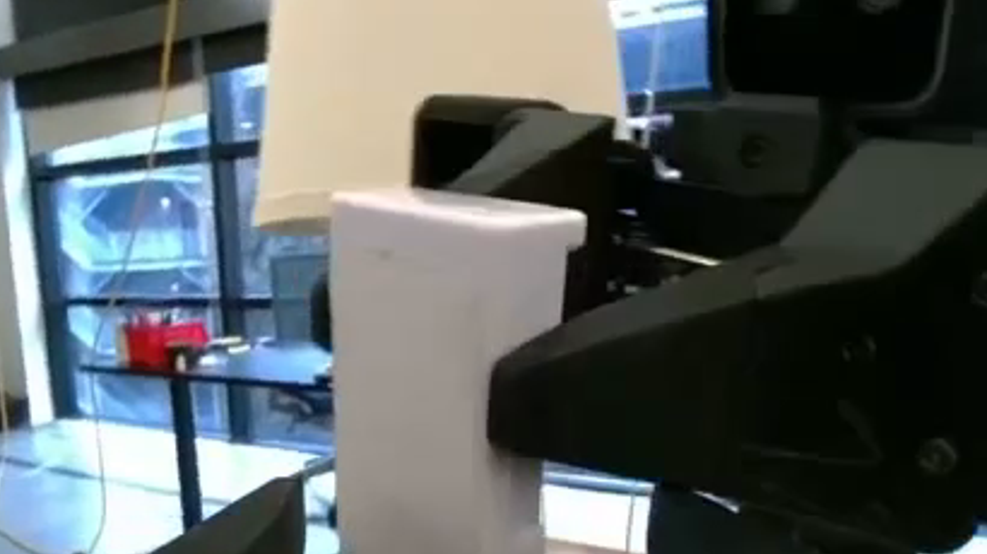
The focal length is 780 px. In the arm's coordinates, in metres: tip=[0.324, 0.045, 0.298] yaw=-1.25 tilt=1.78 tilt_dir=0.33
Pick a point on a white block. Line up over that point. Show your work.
White block: pixel (444, 396)
Going straight down, the gripper lands at: (474, 514)
Gap right in the picture ~ -0.005 m
Gap up in the picture ~ -0.008 m (as if seen from straight overhead; perspective puts the point's pixel above the landing spot)
Picture right, in the arm's axes = (cos(yaw), sin(yaw)) = (cos(-1.25), sin(-1.25)) = (0.315, -0.949)
Picture up, in the arm's axes = (-sin(yaw), cos(yaw)) = (0.949, 0.315)
Move = gap right * picture right + gap up * picture up = -0.005 * (0.315, -0.949) + (-0.008) * (0.949, 0.315) = (-0.009, 0.002) m
Target = tip + move = (0.324, 0.045) + (-0.009, 0.002) = (0.315, 0.047) m
Distance to move = sqrt((-0.009)**2 + 0.002**2) = 0.009 m
Lined up already (within 0.02 m)? 0.009 < 0.02, so yes
